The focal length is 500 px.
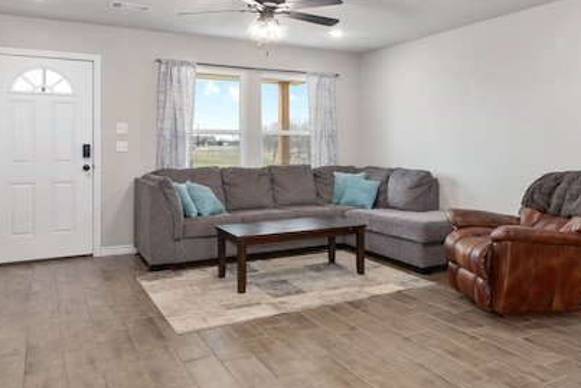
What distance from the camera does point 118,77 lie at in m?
5.59

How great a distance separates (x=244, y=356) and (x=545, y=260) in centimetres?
212

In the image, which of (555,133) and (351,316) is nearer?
(351,316)

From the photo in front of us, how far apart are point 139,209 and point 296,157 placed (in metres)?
2.25

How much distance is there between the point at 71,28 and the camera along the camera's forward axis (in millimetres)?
5348

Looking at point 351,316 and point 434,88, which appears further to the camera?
point 434,88

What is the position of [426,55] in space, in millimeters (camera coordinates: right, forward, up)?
(1608, 5818, 1640)

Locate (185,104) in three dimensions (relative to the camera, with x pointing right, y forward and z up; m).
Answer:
(-1.20, 5.85, 1.03)

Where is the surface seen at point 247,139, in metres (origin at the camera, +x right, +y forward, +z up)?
(-0.54, 6.42, 0.70)

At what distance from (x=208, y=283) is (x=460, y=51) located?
3568 mm

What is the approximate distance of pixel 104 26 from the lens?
18.0 ft

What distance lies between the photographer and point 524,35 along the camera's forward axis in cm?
459

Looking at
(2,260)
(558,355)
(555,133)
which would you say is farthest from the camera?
(2,260)

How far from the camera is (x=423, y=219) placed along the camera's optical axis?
4810 millimetres

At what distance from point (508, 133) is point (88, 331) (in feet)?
13.2

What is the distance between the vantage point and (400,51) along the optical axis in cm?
625

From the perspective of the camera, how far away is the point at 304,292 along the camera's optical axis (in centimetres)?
416

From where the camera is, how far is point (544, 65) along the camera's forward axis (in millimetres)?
4422

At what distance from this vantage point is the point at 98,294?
4.20m

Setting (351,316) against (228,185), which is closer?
(351,316)

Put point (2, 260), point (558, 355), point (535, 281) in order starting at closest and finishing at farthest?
point (558, 355), point (535, 281), point (2, 260)

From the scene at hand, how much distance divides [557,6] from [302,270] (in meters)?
3.34

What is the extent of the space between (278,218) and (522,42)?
117 inches
